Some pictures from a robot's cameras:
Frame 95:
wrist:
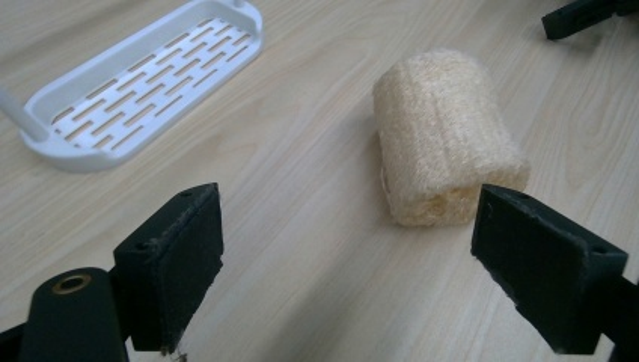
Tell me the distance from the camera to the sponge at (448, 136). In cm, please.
13.7
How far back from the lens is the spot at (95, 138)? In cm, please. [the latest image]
19.2
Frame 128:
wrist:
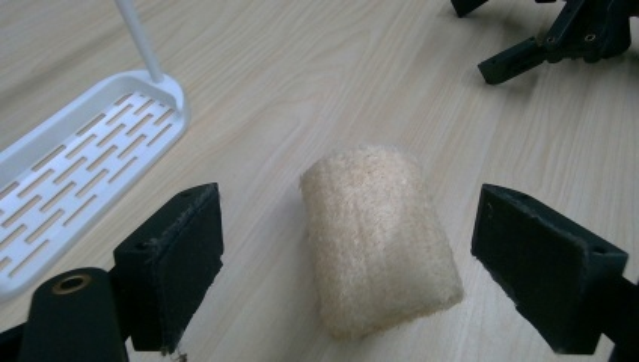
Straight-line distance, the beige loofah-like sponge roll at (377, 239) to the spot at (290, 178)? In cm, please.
9.3
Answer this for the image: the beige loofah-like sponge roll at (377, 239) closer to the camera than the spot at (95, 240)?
yep
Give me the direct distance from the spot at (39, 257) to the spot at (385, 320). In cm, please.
17.6
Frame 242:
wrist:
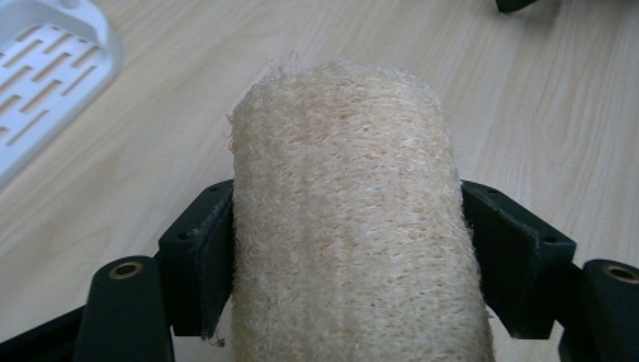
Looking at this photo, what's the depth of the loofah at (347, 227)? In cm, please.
5.4
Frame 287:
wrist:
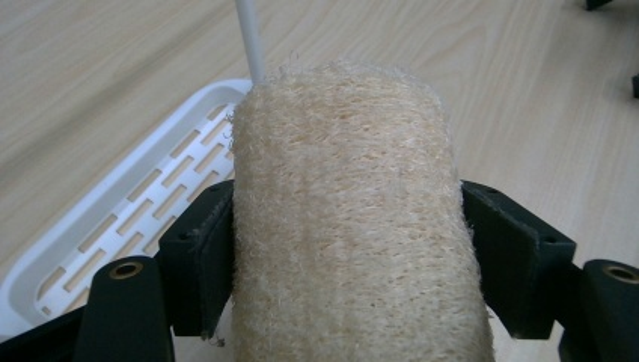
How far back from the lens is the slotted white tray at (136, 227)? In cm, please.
16.5
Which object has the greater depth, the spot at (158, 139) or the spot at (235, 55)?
spot at (235, 55)
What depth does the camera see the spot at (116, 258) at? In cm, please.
15.8
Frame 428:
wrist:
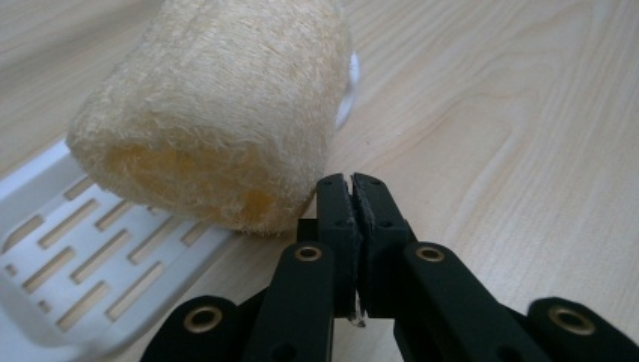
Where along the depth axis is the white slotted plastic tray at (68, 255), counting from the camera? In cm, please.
11.2
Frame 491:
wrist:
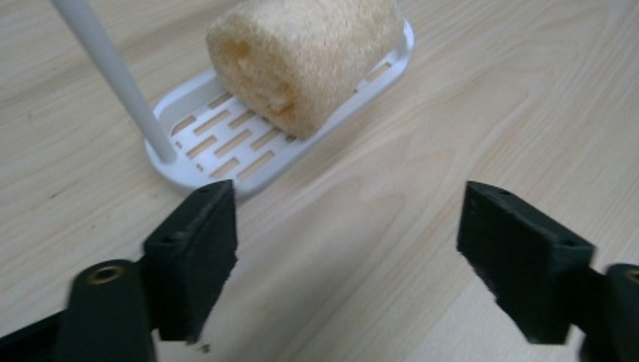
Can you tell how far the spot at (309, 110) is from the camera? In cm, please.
14.5
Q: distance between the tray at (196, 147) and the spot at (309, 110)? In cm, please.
6.4
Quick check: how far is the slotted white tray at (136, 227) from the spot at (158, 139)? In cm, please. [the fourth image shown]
4.7
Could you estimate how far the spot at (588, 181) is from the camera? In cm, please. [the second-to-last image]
14.7
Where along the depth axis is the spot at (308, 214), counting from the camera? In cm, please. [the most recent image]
15.5
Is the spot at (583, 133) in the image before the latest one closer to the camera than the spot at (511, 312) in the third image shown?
nope
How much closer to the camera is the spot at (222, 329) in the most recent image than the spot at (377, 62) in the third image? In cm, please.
5.8
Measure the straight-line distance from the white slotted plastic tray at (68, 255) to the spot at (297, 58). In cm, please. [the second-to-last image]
10.3
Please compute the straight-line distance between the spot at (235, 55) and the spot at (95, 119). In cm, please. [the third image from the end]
9.7
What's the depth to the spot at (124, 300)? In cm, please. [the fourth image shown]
5.6
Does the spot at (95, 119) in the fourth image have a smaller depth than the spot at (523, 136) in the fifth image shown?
nope
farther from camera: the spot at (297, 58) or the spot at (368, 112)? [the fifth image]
spot at (368, 112)
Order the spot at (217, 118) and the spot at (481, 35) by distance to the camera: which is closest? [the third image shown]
spot at (217, 118)
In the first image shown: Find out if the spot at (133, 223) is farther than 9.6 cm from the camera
yep
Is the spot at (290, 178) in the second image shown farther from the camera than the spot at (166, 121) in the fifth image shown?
yep
